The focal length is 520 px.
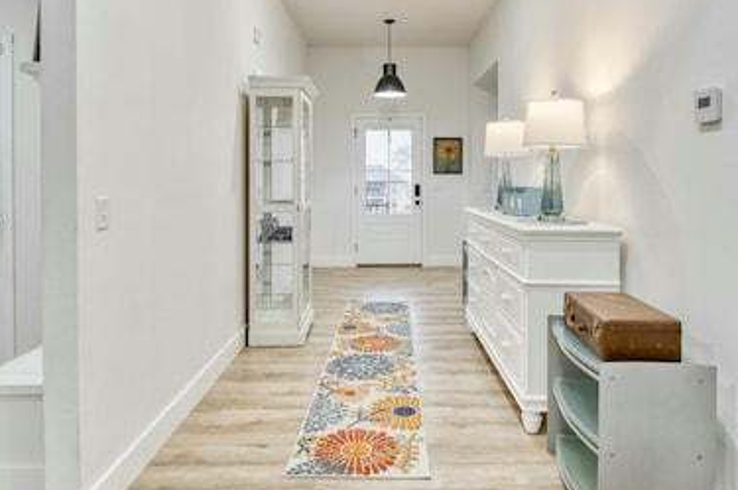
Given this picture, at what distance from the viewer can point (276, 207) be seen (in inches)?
152

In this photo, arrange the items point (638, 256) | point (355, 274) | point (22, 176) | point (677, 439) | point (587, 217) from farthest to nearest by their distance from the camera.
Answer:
point (355, 274) → point (22, 176) → point (587, 217) → point (638, 256) → point (677, 439)

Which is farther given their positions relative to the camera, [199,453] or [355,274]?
[355,274]

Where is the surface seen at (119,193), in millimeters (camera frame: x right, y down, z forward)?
(-962, -212, 2033)

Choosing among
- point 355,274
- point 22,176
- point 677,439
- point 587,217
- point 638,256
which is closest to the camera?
point 677,439

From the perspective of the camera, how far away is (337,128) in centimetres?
684

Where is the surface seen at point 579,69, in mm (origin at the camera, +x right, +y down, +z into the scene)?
(1235, -1031, 2847)

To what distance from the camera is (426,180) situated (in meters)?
6.95

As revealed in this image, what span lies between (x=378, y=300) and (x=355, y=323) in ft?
2.67

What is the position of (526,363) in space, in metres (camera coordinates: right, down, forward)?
(0.74, 0.53, 2.47)

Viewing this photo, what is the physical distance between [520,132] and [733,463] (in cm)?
238

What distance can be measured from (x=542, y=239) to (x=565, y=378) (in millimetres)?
609

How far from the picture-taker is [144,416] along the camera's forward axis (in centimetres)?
235

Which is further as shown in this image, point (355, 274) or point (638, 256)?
point (355, 274)

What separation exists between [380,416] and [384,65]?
4681mm

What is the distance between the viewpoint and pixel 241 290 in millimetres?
3836

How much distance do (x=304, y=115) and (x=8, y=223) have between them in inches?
81.6

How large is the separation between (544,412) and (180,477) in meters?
1.61

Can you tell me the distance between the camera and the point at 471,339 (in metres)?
3.98

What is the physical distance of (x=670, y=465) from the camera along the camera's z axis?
168 centimetres

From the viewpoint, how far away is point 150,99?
225cm

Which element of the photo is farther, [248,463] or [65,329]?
[248,463]

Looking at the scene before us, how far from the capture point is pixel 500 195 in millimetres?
3527
